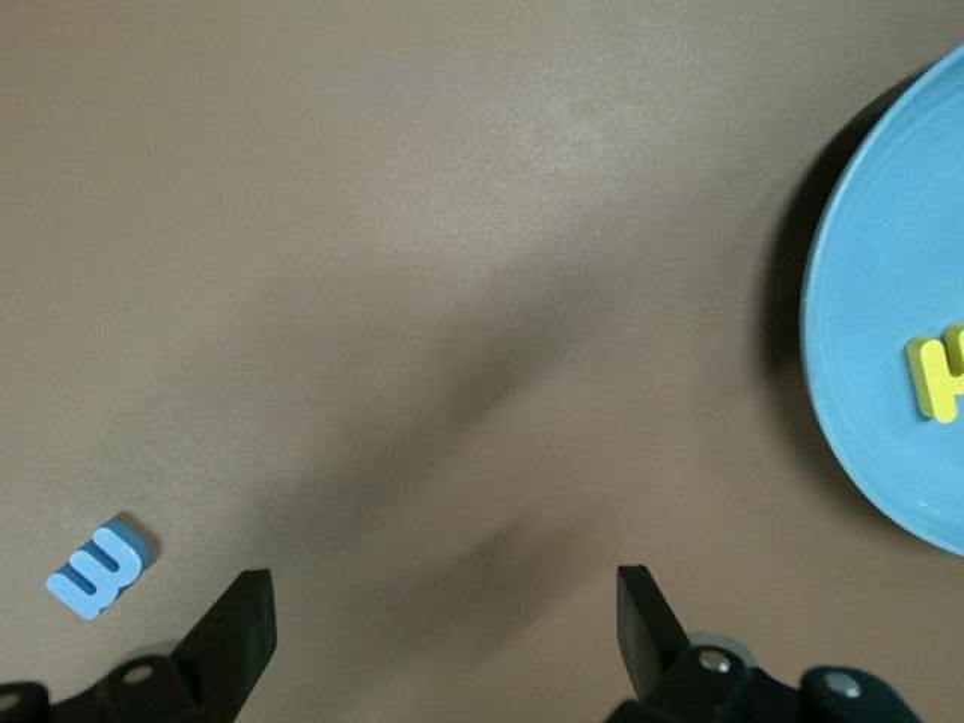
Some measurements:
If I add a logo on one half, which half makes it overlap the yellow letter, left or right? right
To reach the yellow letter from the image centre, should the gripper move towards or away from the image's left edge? away from
